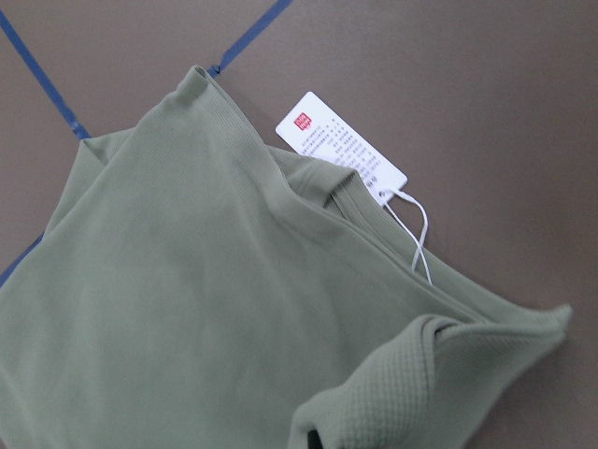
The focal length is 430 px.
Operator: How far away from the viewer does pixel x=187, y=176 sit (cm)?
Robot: Depth: 34.4 cm.
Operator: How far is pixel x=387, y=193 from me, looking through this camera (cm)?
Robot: Roughly 30.1 cm from the viewpoint.
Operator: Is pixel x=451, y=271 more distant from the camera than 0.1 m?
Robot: yes
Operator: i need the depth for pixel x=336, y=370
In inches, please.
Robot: Close to 11.6 in.
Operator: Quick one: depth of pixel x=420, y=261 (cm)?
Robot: 28.8 cm from the camera.
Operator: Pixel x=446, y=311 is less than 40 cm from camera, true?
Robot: yes
